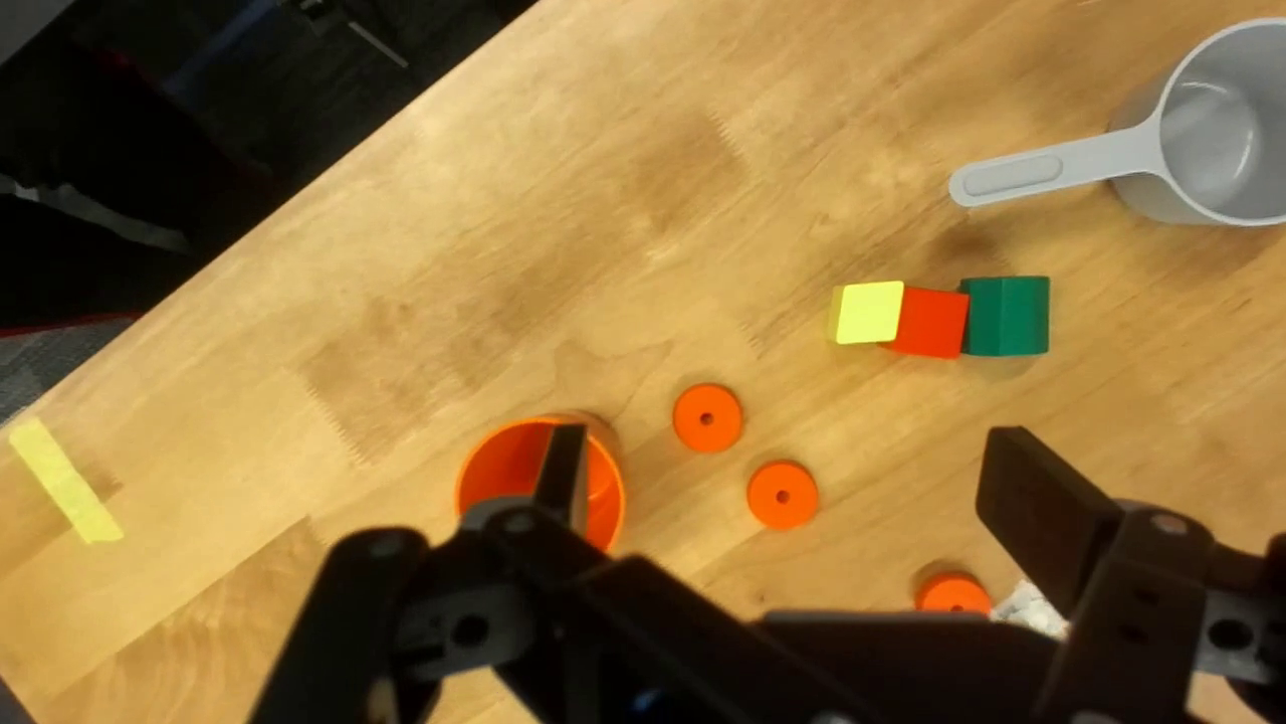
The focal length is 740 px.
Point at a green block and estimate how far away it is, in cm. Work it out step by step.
Location: (1007, 330)
Edge pixels: (1004, 277), (1004, 356)
Size in pixels = 356 - 277 = 79 px
Real size ≈ 3.7 cm
Distance = focal length × real size / size in pixels = 740 × 3.7 / 79 = 34.7 cm
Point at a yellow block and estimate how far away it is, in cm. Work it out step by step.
Location: (864, 305)
Edge pixels: (830, 312), (899, 312)
Size in pixels = 899 - 830 = 69 px
Real size ≈ 3.2 cm
Distance = focal length × real size / size in pixels = 740 × 3.2 / 69 = 34.3 cm
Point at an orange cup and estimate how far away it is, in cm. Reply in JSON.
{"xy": [502, 464], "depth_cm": 36.3}
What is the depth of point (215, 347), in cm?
42.0
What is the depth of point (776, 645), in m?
0.080
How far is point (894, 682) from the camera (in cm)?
8.5
